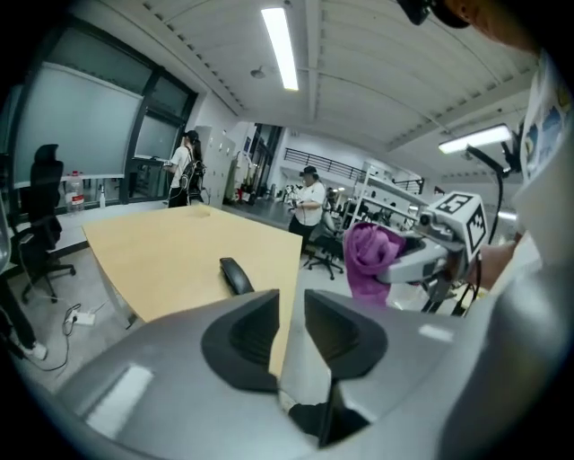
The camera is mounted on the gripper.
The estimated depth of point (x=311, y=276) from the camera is 5.9ft.
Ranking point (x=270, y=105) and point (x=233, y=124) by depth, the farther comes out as point (x=233, y=124).
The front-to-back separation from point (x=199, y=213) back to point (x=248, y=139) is 8.8ft.
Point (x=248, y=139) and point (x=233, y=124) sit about 3.0ft from each other.
